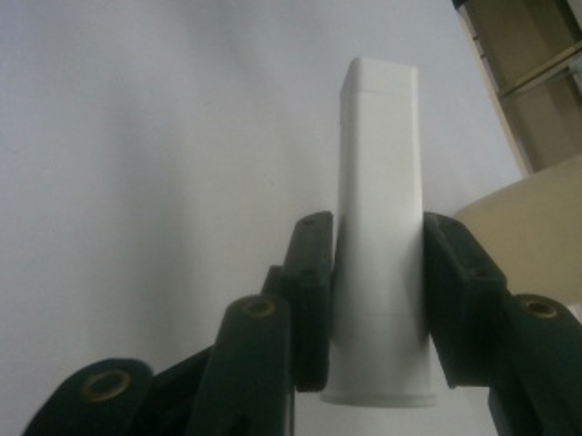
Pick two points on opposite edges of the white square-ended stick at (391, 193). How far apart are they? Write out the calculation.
Physical size ≈ 7.6 cm
Opposite edges: (378, 405), (399, 64)
Apparent size = √((399 - 378)² + (405 - 64)²) = 342 px
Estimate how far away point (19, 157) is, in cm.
12.7
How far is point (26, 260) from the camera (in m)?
0.12
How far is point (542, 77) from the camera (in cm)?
141.2
